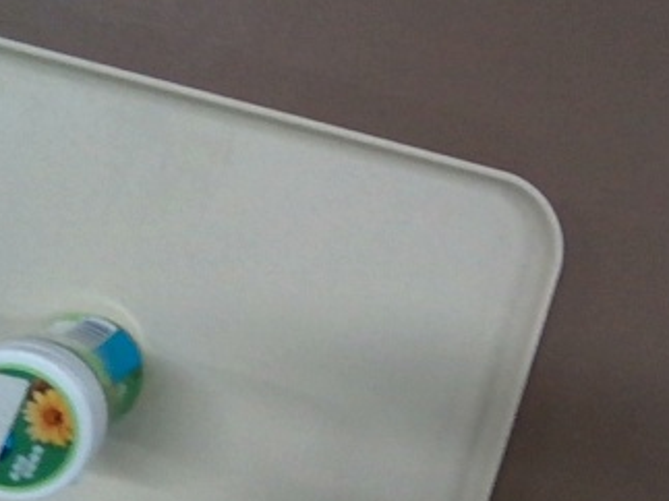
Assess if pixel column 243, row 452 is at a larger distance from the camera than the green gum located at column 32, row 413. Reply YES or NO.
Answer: YES
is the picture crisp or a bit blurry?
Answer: it's a bit blurry and grainy.
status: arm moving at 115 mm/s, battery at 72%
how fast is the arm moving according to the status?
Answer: the arm is moving at 115 mm/s.
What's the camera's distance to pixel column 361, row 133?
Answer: 34.5 cm
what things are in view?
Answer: a green and white container, a pale tray, a brown surface
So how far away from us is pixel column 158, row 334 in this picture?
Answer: 35.2 cm
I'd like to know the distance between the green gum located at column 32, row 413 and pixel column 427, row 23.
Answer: 21.8 cm
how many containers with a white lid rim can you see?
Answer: there's just one.
